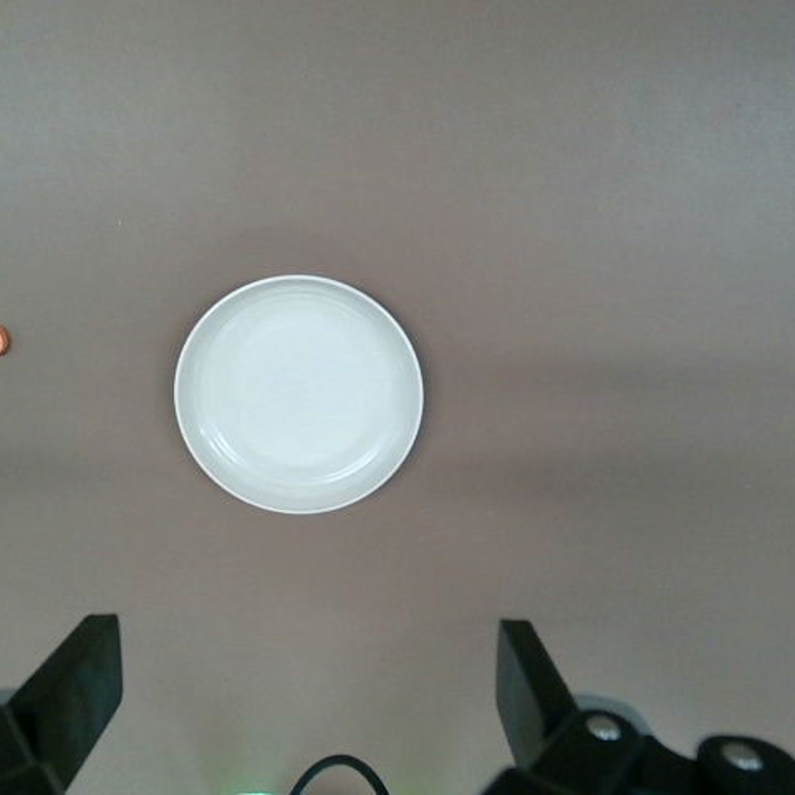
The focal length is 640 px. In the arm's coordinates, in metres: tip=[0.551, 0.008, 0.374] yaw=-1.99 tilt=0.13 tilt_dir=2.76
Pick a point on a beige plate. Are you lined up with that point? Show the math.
Beige plate: at (298, 393)
Spot straight below the gripper: (336, 360)
Offset right in the picture ≈ -0.032 m
Offset up in the picture ≈ -0.027 m
Picture right, in the arm's axes = (cos(yaw), sin(yaw)) = (cos(-1.99), sin(-1.99)) = (-0.407, -0.913)
Picture up, in the arm's axes = (-sin(yaw), cos(yaw)) = (0.913, -0.407)
Move = offset right × picture right + offset up × picture up = -0.032 × (-0.407, -0.913) + (-0.027) × (0.913, -0.407) = (-0.012, 0.040) m
Goal = tip + move = (0.551, 0.008) + (-0.012, 0.040) = (0.539, 0.048) m
Distance to move = √((-0.012)² + 0.040²) = 0.042 m
Lined up (within 0.02 m)? 0.042 ≥ 0.02, so no
